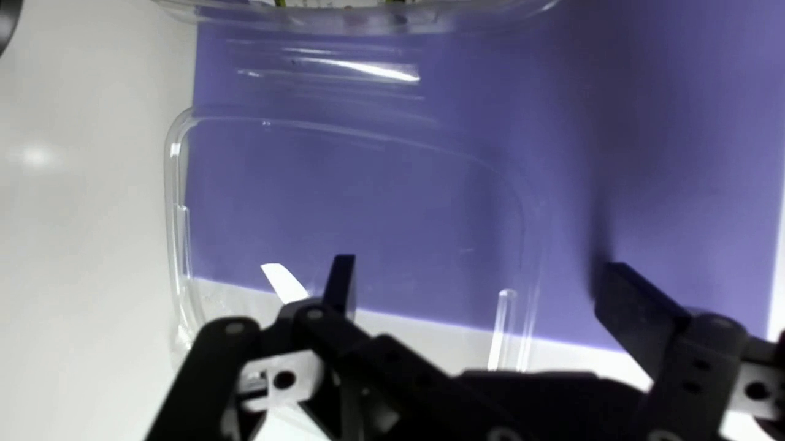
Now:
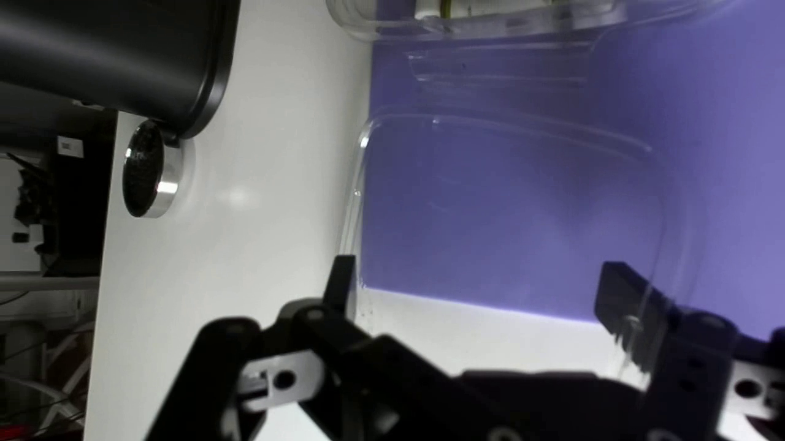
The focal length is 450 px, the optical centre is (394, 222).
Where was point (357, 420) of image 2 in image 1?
on the gripper
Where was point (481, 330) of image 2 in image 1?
hidden
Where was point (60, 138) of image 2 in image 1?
out of view
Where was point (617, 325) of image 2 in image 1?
on the gripper
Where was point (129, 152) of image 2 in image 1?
out of view
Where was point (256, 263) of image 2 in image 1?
[59, 242]
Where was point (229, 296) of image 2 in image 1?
[24, 279]
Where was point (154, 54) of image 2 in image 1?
out of view
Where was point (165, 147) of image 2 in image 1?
out of view
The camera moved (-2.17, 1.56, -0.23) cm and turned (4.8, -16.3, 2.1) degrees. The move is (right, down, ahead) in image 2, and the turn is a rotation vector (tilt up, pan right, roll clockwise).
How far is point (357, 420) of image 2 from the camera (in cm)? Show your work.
In image 1: it moves with the camera, so can't triangulate
Depth ≈ 9.9 cm
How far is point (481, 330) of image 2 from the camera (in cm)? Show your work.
In image 1: hidden, so can't triangulate
Depth ≈ 22.3 cm
